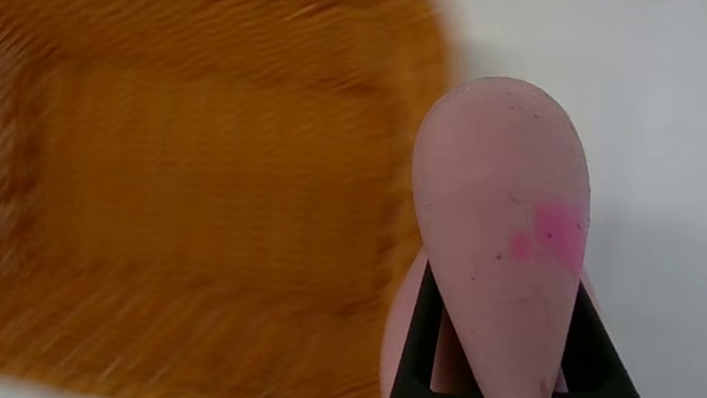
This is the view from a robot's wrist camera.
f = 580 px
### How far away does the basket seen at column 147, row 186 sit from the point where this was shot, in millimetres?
Approximately 365 millimetres

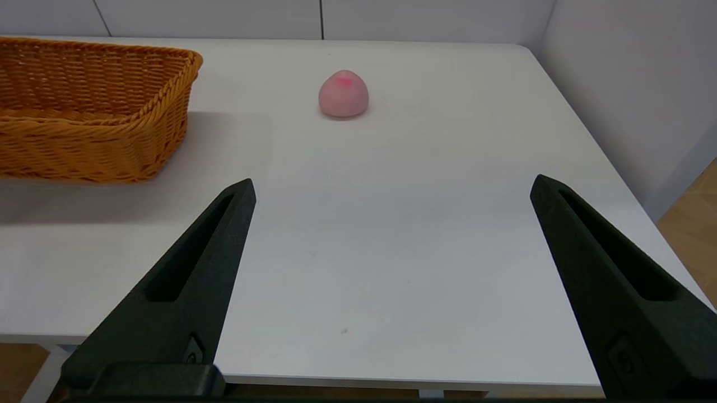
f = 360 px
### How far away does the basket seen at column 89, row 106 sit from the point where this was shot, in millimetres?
Approximately 469 millimetres

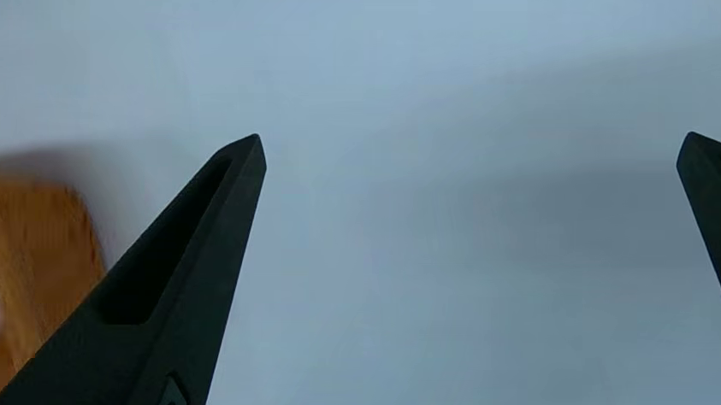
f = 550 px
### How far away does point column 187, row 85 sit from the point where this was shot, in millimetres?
Approximately 381 millimetres

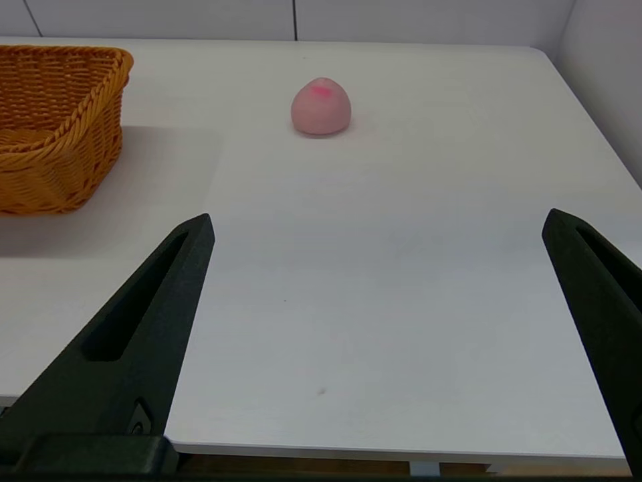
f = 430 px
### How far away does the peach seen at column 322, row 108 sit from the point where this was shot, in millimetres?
Approximately 450 millimetres

